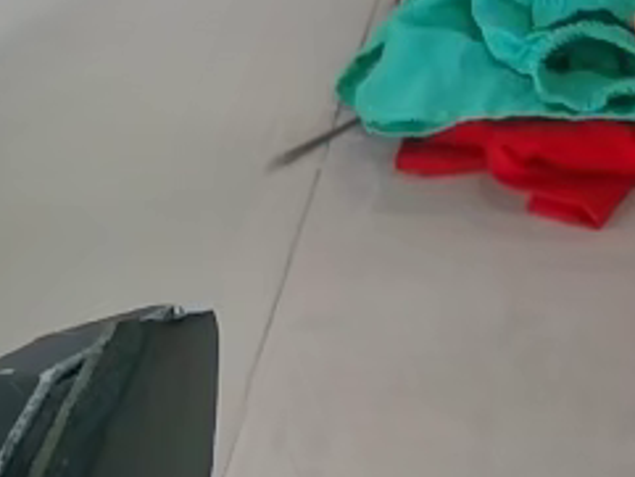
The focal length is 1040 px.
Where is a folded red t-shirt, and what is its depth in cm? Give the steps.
Location: (536, 162)
Edges: (590, 122), (590, 227)
Apparent size = 227 − 122 = 105 px
Physical size ≈ 4.2 cm
Distance from the camera = focal length × physical size / apparent size = 1040 × 4.2 / 105 = 41.6 cm
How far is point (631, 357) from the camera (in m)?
0.352
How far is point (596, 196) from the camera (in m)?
0.403
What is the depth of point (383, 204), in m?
0.455
